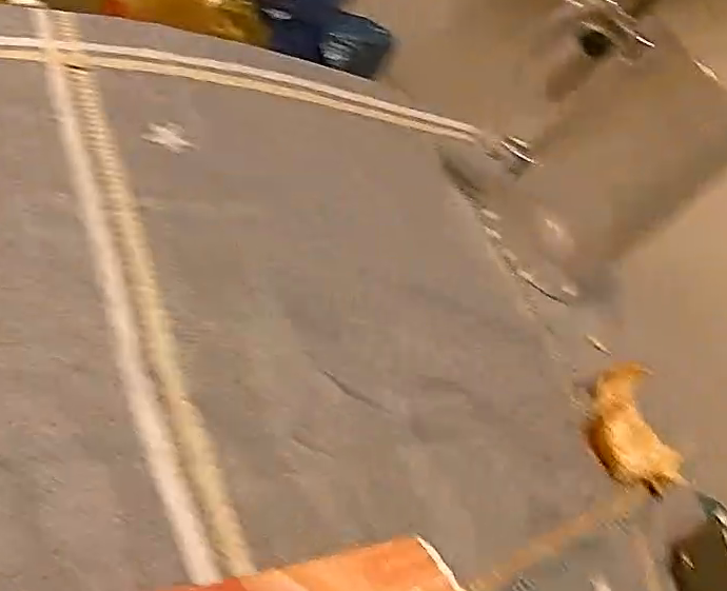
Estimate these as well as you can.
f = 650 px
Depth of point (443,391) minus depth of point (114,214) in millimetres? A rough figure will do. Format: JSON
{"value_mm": 43}

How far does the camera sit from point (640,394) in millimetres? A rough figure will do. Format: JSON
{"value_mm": 351}

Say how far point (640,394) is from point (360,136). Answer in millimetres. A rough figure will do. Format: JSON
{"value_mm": 209}

